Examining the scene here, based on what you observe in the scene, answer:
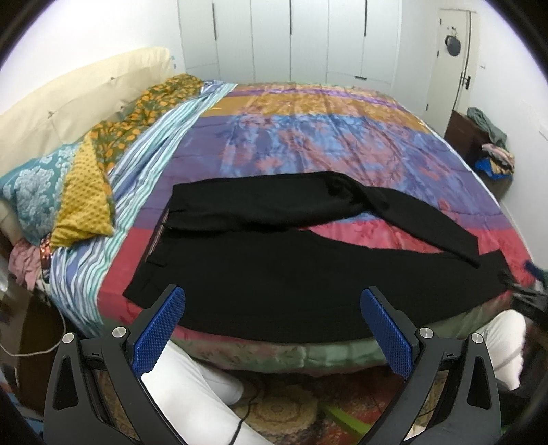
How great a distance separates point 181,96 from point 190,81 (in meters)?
0.383

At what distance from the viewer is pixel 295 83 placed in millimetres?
1335

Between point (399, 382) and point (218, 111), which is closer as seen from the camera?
point (399, 382)

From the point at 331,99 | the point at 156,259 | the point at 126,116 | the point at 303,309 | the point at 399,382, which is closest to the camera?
the point at 303,309

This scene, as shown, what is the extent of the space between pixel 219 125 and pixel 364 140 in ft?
1.951

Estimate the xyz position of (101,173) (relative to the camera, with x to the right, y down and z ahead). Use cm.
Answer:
(-51.0, -16.2, 47.0)

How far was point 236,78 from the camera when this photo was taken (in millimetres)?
1891

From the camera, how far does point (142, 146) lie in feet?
2.114

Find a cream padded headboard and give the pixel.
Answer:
(79,99)

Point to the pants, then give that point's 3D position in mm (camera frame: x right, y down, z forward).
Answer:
[291,274], at (36, 82, 365)

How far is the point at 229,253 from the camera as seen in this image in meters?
0.396

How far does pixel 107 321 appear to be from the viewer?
1.050 ft

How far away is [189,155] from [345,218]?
536 mm

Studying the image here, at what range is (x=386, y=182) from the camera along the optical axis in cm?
54.4

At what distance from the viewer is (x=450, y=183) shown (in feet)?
1.796

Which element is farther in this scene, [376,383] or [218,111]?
[218,111]

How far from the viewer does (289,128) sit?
77.0cm

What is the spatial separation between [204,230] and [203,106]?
91.7 centimetres

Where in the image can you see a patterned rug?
(284, 414)

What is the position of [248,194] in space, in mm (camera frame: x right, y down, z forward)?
(-56, -82, 513)

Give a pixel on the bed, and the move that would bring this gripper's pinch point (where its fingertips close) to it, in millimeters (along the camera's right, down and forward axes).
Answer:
(325, 144), offset (191, -325, 552)
